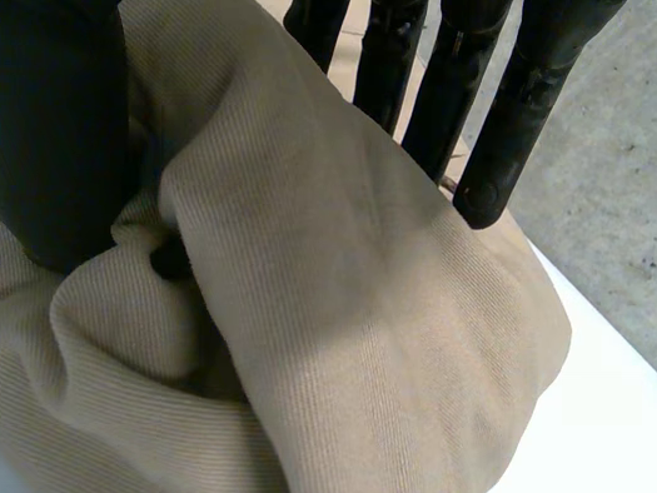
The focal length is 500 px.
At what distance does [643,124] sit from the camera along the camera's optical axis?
554 millimetres

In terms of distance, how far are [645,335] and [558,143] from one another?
243 mm

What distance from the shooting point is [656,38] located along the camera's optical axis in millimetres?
546

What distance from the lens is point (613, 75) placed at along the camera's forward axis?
568 millimetres

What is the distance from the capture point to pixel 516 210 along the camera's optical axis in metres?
0.632

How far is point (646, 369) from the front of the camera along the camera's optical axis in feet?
1.706

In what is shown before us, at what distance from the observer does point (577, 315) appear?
505 millimetres

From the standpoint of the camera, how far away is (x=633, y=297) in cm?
56.7

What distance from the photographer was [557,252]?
0.608 metres

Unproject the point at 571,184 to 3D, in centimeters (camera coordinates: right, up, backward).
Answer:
(29.2, 7.5, -59.6)

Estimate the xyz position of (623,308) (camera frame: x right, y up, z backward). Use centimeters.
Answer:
(34.0, -7.1, -57.3)

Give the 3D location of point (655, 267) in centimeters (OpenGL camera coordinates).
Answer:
(36.5, -2.3, -55.5)

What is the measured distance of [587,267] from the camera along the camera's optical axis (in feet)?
1.938
